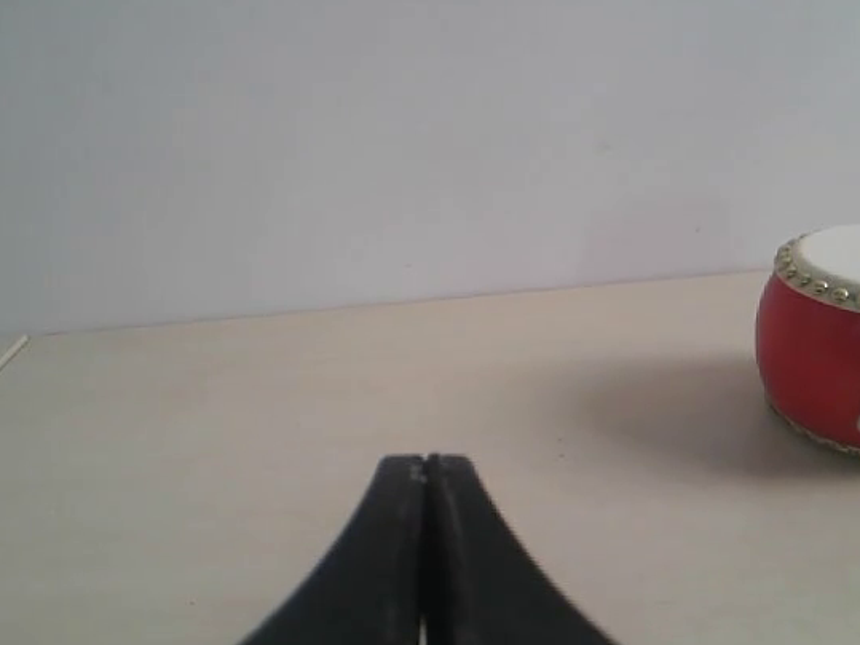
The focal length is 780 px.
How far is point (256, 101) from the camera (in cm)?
62.8
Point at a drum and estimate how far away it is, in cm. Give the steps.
Location: (848, 313)
Edge pixels: (847, 227), (847, 452)
Span in pixels = 452 − 227 = 225 px
True span ≈ 12.9 cm
Distance = focal length × true span ÷ span in pixels = 780 × 12.9 ÷ 225 = 44.7 cm
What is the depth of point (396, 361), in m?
0.596
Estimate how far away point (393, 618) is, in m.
0.074
